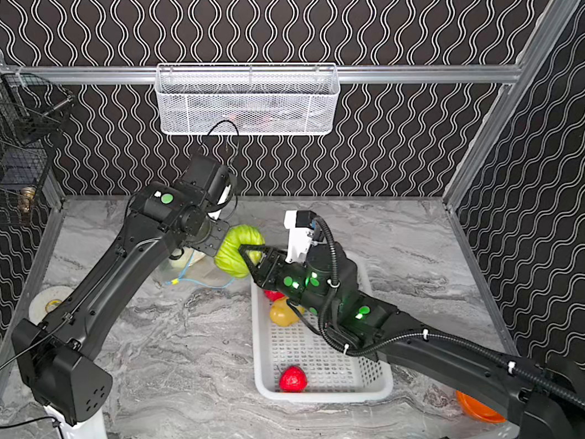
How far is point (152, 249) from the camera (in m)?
0.512
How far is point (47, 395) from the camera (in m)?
0.488
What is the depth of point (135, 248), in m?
0.505
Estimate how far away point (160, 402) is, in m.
0.865
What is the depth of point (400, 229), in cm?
116.5
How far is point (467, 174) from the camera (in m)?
1.166
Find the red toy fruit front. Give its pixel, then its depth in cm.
(292, 379), 82.9 cm
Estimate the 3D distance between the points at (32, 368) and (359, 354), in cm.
41.7
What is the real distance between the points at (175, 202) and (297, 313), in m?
0.274
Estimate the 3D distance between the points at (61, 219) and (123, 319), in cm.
40.9
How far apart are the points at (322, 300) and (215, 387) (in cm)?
39.8
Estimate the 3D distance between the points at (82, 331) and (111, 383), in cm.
10.4
